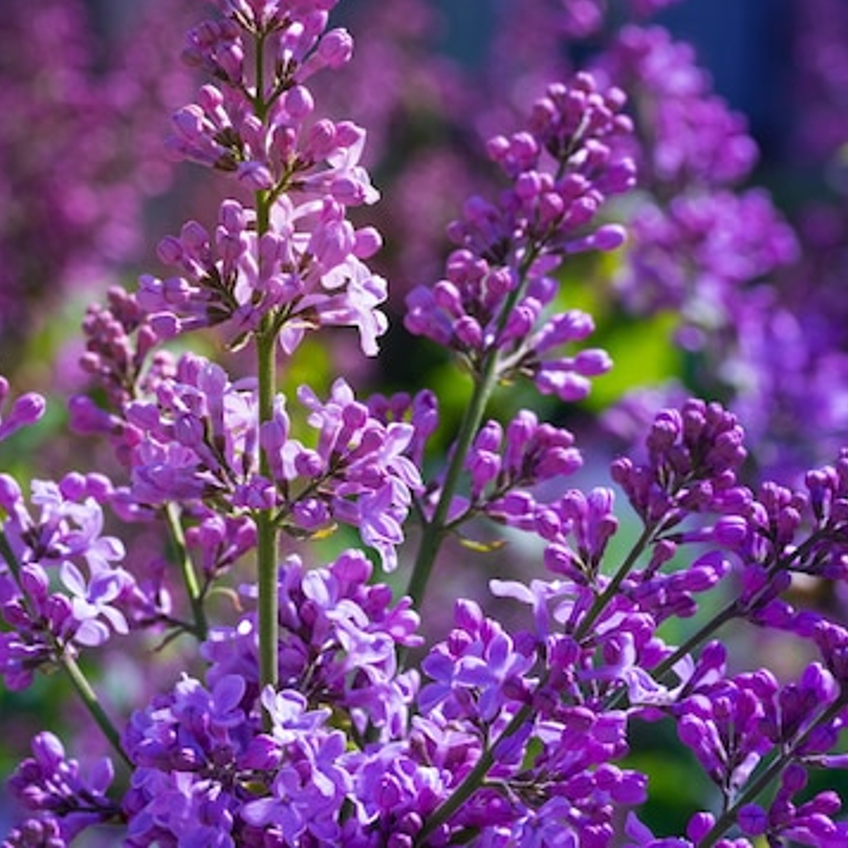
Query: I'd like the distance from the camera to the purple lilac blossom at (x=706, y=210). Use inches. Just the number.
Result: 28.0
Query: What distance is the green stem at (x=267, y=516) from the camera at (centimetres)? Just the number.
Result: 49.8
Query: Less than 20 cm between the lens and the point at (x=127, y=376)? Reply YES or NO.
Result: NO
